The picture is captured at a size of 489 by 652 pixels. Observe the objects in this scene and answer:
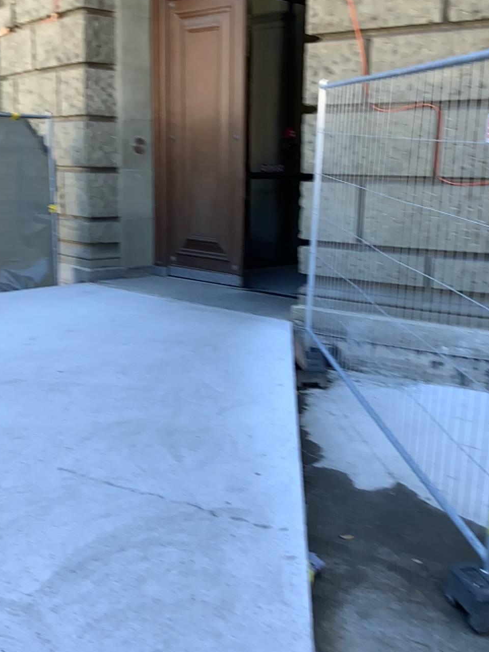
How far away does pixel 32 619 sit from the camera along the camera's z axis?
264cm

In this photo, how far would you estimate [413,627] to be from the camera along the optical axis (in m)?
2.81

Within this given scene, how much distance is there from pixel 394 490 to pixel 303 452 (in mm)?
688

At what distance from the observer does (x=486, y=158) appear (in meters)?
2.91

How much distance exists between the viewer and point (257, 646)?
253cm

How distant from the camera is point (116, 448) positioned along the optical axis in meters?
4.04

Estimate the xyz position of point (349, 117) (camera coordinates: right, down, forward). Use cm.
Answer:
(60, -121, 470)

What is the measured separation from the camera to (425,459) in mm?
4357

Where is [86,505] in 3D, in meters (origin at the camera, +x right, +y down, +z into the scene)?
(-0.66, 0.75, 3.43)

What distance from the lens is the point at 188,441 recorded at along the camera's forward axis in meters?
4.16

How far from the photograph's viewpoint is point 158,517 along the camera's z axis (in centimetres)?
335

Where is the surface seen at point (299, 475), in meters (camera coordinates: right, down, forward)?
(0.28, 0.75, 4.12)

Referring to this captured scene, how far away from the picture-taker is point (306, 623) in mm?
2686
